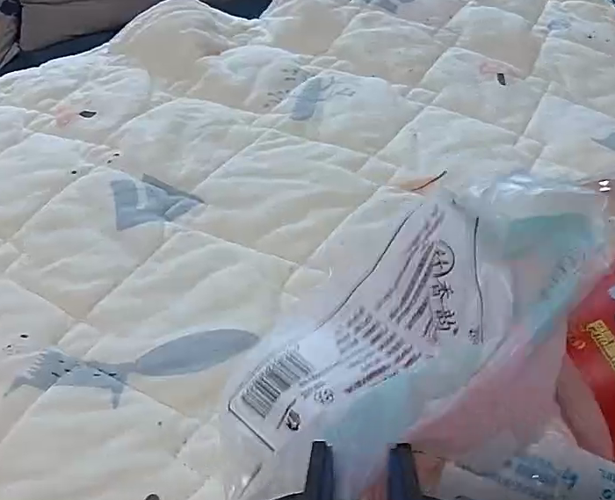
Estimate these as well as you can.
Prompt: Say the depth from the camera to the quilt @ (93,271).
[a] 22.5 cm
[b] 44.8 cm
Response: a

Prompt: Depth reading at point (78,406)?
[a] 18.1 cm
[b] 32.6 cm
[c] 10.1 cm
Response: a

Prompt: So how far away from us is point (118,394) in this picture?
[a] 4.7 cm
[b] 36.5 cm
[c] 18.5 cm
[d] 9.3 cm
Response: c

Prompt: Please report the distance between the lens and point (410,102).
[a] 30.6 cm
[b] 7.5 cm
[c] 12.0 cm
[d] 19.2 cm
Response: a

